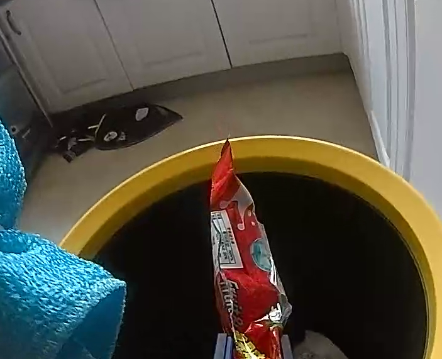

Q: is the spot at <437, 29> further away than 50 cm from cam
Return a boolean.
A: false
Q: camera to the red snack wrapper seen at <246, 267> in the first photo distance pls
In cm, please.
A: 14
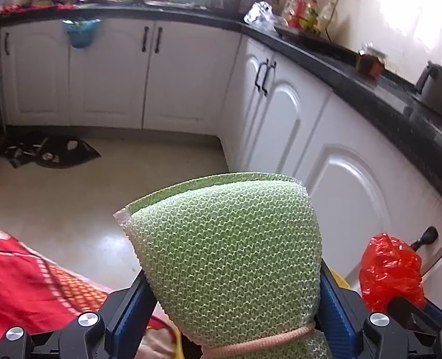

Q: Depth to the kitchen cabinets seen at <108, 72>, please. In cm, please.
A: 116
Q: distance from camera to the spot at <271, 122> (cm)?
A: 83
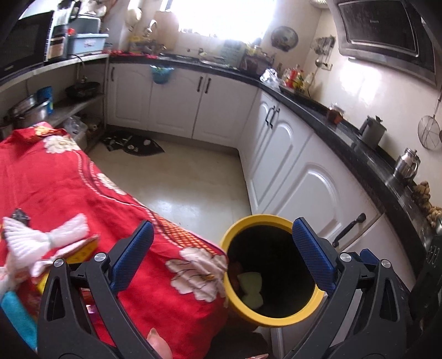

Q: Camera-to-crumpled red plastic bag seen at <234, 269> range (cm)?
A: 47
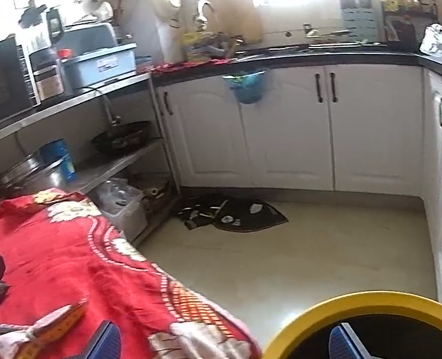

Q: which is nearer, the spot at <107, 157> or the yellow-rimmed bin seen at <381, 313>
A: yellow-rimmed bin seen at <381, 313>
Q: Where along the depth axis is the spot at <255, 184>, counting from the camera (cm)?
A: 166
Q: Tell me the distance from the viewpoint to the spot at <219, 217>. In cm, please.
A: 162
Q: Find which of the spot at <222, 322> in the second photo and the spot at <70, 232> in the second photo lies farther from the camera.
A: spot at <70, 232> in the second photo
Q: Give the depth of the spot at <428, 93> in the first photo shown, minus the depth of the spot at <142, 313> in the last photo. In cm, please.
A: 7
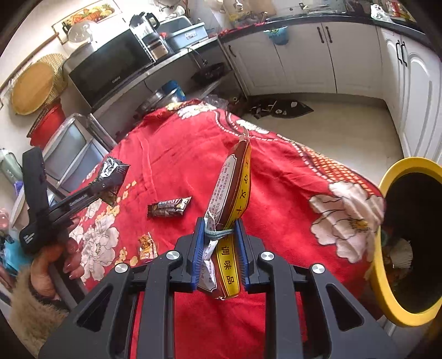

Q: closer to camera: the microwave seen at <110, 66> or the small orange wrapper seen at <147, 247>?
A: small orange wrapper
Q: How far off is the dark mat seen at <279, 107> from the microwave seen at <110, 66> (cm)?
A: 128
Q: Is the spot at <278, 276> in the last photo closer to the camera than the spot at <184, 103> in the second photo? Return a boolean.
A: true
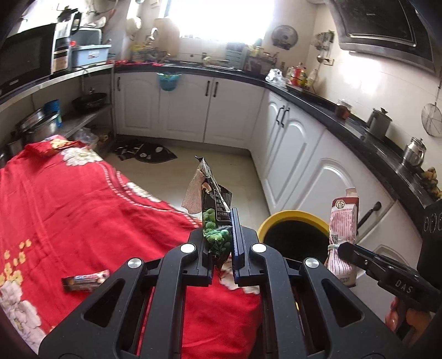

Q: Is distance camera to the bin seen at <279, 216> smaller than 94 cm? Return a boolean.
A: true
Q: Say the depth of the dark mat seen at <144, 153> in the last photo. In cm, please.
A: 135
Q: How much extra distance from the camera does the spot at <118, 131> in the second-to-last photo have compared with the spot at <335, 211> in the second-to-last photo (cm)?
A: 86
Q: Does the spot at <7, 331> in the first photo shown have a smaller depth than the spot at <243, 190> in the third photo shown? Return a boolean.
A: true
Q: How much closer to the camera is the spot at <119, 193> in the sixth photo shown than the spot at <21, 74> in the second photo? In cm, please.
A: 75
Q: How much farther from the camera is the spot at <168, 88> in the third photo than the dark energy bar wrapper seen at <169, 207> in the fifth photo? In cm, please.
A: 91
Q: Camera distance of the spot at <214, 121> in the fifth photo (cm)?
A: 35
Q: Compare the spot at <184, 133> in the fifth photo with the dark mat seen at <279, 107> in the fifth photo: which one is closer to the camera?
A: spot at <184, 133> in the fifth photo
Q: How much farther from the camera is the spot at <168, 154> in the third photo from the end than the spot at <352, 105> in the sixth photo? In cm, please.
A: 86
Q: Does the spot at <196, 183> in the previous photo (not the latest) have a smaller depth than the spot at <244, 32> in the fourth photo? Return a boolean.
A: true
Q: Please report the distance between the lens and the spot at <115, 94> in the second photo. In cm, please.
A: 124
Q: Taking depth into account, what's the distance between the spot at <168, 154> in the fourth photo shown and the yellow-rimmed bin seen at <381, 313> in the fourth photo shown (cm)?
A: 154
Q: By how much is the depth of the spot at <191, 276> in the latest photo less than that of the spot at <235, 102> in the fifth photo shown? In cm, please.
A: 128
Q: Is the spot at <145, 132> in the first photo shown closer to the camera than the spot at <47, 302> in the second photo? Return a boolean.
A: false
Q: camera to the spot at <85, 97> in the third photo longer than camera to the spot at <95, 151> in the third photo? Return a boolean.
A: false
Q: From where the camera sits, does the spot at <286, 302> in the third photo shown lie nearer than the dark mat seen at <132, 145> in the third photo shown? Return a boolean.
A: true
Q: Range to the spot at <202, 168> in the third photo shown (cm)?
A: 133
